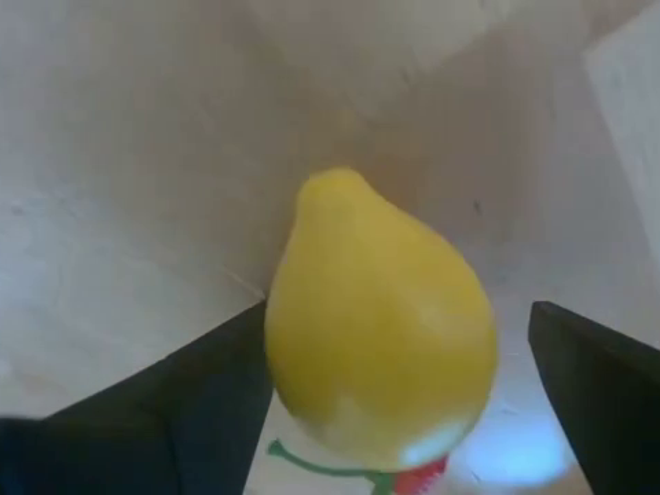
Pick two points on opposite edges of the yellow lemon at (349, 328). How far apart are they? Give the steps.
Real span ≈ 4.4 cm
Edges: (267, 305), (495, 369)
Span in pixels = √((495 - 267)² + (369 - 305)²) = 237 px
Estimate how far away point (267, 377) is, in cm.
8.5
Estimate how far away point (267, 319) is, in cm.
8.2
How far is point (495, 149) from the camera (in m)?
0.09
